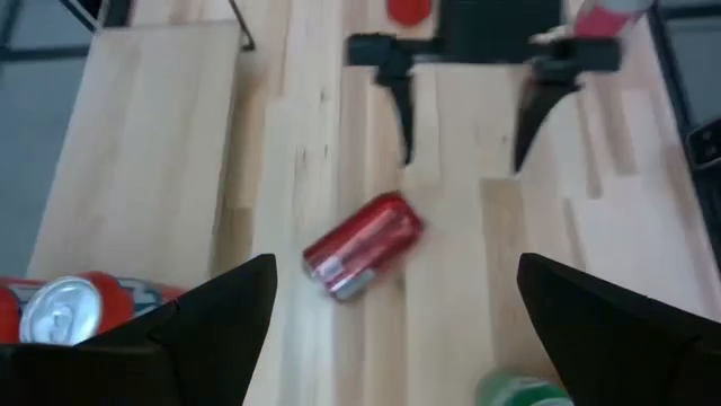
Operator: After a 90-degree clockwise rotation of the image, is the green can near x=539, y=390 positioned above or below the cola can near x=18, y=289?
Robot: below
Operator: To make space for a caption beside the cola can near x=18, y=289, away from the green can near x=539, y=390, should the image be padded on the left or right edge?
Robot: left
Operator: If objects were handed over in order from the top of the image to the bottom, which of the cola can near x=18, y=289 or the green can near x=539, y=390 would be handed over last?
Robot: the green can
